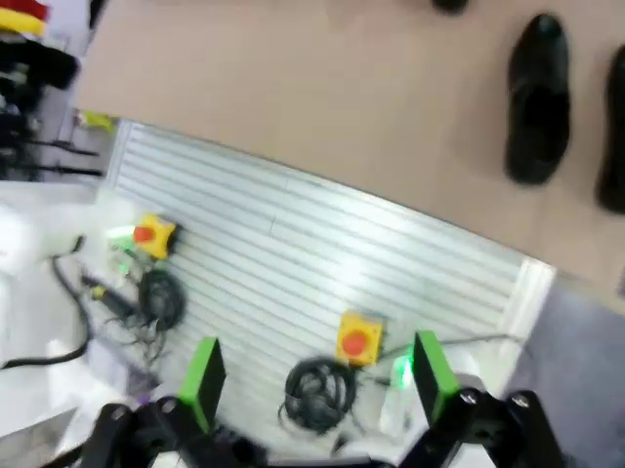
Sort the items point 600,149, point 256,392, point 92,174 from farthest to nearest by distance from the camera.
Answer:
point 92,174, point 256,392, point 600,149

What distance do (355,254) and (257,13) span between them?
18.83 inches

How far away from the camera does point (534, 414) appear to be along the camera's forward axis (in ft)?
0.262

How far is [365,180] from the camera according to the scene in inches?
19.74

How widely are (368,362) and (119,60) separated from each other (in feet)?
2.684

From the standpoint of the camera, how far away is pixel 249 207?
0.712 m

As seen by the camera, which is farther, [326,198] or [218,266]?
[218,266]

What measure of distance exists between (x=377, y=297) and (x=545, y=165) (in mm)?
389

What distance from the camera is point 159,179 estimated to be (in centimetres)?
78.7

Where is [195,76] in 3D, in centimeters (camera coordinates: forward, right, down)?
(57.9, -21.2, -30.3)

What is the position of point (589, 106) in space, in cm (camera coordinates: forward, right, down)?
(38.0, 41.0, -19.9)

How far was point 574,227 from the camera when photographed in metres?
0.407

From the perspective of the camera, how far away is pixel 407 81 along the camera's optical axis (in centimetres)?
46.7

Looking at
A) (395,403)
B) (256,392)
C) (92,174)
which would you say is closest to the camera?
(395,403)

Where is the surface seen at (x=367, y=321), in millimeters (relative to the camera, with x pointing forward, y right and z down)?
(599, 97, 138)

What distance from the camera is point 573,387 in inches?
44.74

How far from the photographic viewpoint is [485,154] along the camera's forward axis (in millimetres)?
443

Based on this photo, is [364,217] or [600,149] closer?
[600,149]

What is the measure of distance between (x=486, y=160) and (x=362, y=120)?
187 millimetres

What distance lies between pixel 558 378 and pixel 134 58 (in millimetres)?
1812

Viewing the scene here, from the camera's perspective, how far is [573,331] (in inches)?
44.83

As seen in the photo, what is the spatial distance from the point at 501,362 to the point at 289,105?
0.582 m

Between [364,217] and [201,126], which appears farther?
[364,217]
